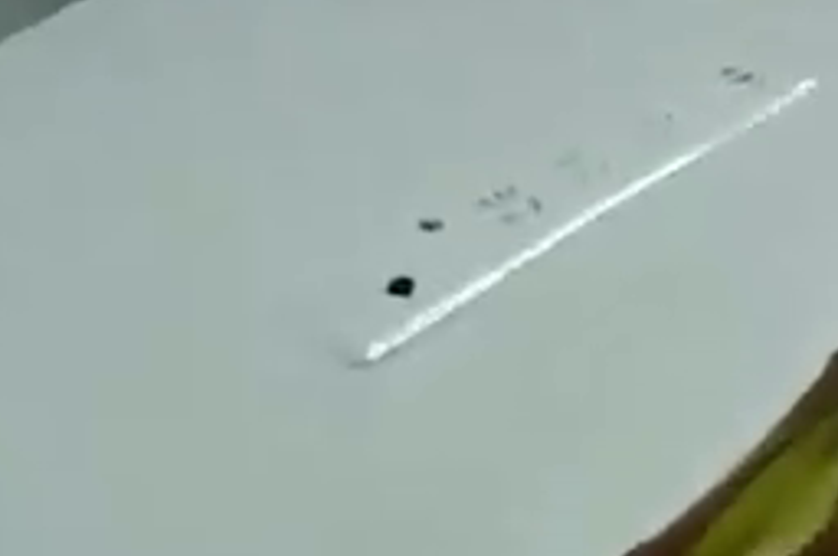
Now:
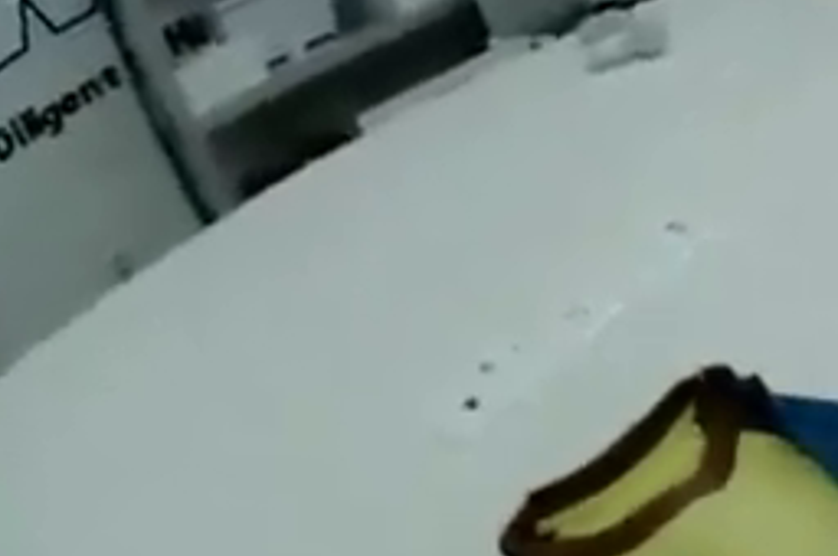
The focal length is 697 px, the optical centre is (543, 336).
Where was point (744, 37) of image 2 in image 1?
out of view
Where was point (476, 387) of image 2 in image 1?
[416, 254]
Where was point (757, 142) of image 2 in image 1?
[829, 2]
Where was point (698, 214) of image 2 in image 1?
[769, 64]
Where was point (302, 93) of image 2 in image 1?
out of view
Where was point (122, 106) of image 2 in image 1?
out of view
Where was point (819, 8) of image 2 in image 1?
out of view
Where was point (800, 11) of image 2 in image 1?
out of view
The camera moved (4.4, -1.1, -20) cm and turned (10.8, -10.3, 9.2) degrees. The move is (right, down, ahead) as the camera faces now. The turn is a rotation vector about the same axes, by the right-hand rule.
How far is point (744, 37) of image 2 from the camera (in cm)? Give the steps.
In image 1: out of view, so can't triangulate
Depth by eye: about 92.3 cm
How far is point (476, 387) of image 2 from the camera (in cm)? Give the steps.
In image 1: (416, 254)
Lens distortion: small
Without the rotation = (416, 254) rotated by (-10.8, 10.3, -9.2) degrees = (542, 397)
Shift in x = 542 - 476 = 66 px
Pixels from centre = 542 - 543 = -1 px
Depth = (focal length * move right - pixels from centre * move ahead) / shift = (697 * 4.4 - (-1) * (-20)) / 66 = (3066.8 - 20) / 66 = 3046.8 / 66 = 46.2 cm
